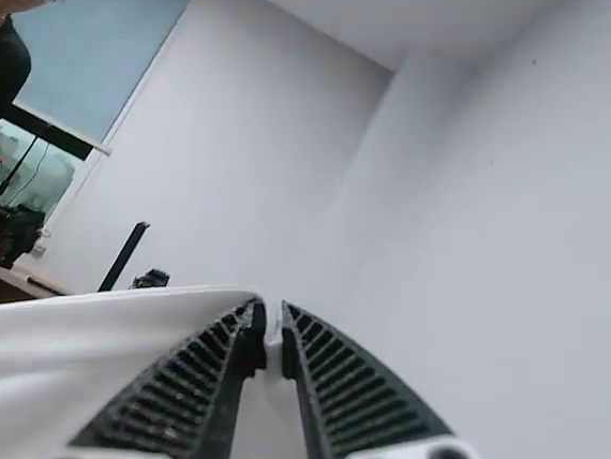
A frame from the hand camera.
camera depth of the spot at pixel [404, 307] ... 97.4 centimeters.
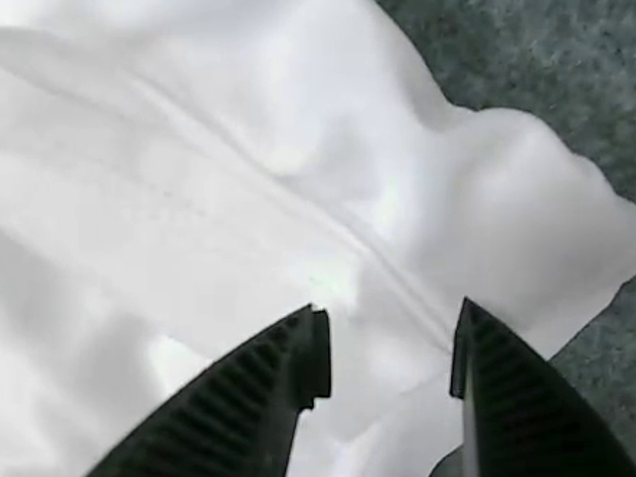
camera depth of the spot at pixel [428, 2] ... 12.1 centimeters.
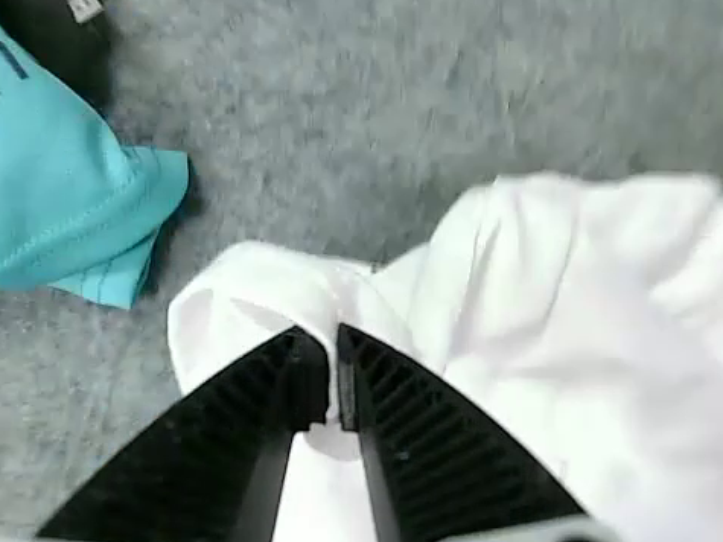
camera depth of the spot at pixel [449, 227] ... 22.2 centimeters.
